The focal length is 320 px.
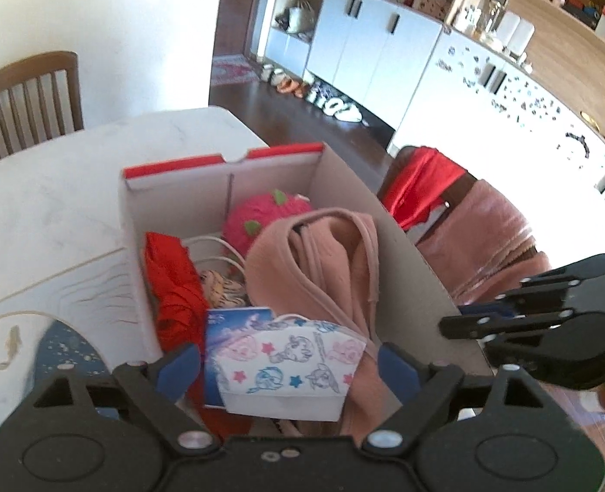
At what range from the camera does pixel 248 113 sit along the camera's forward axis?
193.8 centimetres

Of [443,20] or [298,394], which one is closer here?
[298,394]

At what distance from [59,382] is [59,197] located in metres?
0.359

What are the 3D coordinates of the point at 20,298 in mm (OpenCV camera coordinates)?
(-286, 47, 226)

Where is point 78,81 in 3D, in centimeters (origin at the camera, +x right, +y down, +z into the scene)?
(-66.0, -50.9, 68.5)

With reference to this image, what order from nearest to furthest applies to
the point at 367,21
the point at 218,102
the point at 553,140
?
the point at 553,140 → the point at 367,21 → the point at 218,102

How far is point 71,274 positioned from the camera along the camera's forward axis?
0.857ft

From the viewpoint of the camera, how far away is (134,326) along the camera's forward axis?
9.81 inches

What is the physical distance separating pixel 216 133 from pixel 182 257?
28.1 centimetres

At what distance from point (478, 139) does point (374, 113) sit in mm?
735

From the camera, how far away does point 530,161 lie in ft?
3.929

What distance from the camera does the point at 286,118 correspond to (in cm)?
198.8

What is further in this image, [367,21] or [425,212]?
[367,21]

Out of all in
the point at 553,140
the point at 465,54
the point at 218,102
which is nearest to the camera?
the point at 553,140

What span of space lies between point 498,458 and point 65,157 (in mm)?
530

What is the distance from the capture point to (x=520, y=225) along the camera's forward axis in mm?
443

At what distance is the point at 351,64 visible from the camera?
1.858 m

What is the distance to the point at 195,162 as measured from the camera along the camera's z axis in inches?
9.98

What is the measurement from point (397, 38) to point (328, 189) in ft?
5.719

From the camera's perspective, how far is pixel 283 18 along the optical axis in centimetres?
218.5

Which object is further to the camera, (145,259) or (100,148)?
(100,148)

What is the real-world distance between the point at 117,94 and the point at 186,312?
41.84 inches

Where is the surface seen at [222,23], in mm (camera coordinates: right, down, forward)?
(-662, -1915, 2182)
